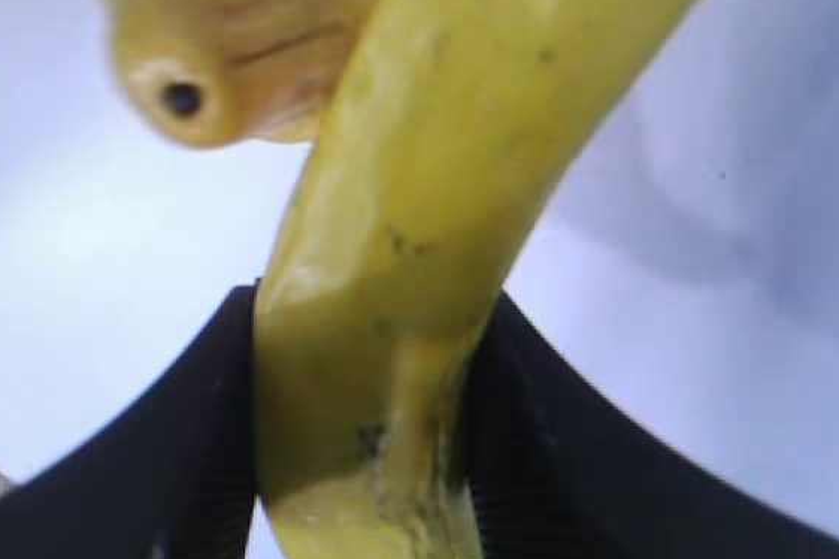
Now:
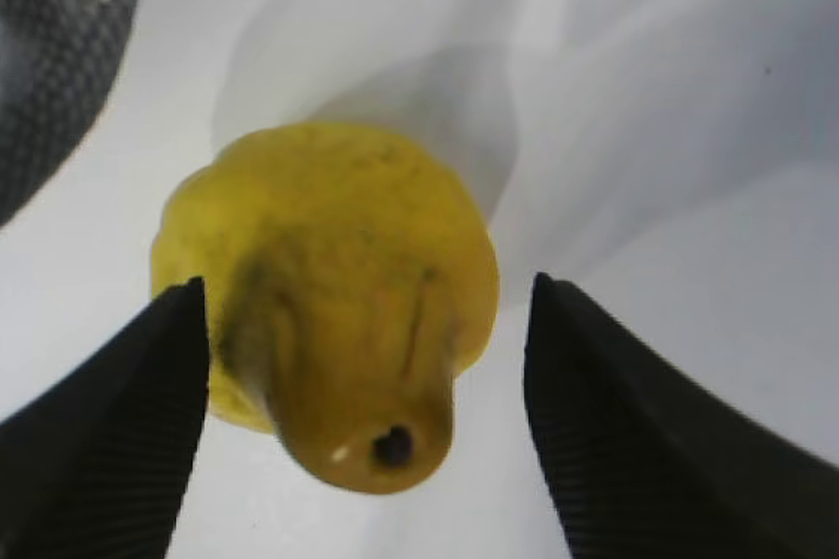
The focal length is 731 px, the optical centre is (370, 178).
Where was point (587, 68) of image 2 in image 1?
out of view
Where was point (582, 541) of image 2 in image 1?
on the gripper
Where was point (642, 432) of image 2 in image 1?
on the gripper
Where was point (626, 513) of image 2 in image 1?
on the gripper
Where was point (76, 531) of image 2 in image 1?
on the gripper
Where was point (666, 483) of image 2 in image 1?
on the gripper
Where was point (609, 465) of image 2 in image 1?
on the gripper
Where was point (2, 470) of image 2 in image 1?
on the gripper
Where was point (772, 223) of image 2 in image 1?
out of view
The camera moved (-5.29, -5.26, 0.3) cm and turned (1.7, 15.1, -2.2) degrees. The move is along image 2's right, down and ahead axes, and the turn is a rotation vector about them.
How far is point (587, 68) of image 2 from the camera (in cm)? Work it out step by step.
Same point in image 1: out of view, so can't triangulate
Estimated depth ≈ 18.7 cm
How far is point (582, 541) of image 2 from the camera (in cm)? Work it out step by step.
Same point in image 1: it moves with the camera, so can't triangulate
Estimated depth ≈ 9.8 cm
